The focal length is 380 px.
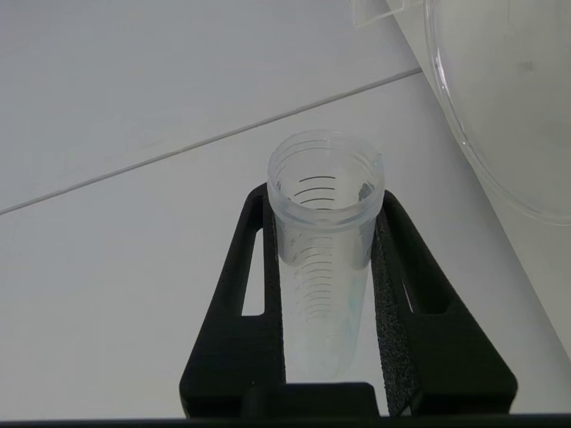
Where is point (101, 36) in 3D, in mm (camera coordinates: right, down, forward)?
(-224, -216, 466)

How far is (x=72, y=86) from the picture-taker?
453 millimetres

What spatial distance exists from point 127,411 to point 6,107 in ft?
1.246

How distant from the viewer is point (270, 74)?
1.375 feet

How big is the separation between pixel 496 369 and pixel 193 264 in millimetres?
333

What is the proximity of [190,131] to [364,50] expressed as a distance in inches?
8.18

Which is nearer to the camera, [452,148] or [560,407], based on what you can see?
[560,407]

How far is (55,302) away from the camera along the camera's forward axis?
386mm

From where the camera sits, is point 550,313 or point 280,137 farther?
point 280,137

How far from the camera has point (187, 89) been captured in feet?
1.405

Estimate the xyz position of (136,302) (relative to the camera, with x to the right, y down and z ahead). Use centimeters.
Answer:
(-14.3, 8.5, 37.2)

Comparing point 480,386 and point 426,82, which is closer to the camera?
point 480,386

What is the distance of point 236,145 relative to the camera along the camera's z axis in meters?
0.401

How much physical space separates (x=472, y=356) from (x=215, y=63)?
42.9 cm

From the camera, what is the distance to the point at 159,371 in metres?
0.350

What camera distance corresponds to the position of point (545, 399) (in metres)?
0.302

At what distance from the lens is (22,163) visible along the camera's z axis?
1.433 feet
